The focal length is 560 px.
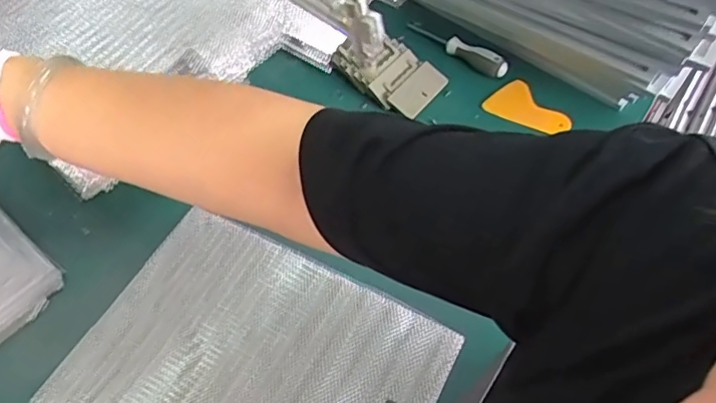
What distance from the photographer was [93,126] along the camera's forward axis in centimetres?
37.1

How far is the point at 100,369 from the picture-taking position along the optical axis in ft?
1.757

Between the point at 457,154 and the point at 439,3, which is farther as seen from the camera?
the point at 439,3

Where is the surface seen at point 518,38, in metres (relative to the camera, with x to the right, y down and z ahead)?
(0.202, -0.204, 0.707)

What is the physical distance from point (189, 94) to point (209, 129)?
0.102 ft

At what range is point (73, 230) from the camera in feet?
2.077

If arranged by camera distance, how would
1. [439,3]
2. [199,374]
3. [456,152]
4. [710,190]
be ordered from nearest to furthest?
[710,190], [456,152], [199,374], [439,3]

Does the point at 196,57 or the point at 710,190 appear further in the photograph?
the point at 196,57

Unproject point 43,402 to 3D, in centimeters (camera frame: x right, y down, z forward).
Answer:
(-28.7, 18.3, 51.5)

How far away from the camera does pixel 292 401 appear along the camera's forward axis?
0.524m

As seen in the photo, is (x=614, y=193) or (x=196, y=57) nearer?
(x=614, y=193)

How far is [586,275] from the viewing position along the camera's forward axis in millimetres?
250

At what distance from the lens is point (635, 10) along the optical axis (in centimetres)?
57.3

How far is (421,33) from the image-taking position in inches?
30.62

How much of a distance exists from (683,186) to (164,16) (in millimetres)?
493

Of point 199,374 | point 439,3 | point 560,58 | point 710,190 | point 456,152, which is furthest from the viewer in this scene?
point 439,3

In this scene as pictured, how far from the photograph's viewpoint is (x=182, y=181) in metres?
0.381

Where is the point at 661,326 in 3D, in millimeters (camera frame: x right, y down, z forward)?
(123, 51, 229)

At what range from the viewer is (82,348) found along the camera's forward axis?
548 millimetres

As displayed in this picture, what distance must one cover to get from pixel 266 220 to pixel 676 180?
24.3cm

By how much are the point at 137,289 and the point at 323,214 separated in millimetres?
312

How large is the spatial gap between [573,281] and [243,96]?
23.6 centimetres

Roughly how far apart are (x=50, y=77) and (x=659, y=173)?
1.251ft
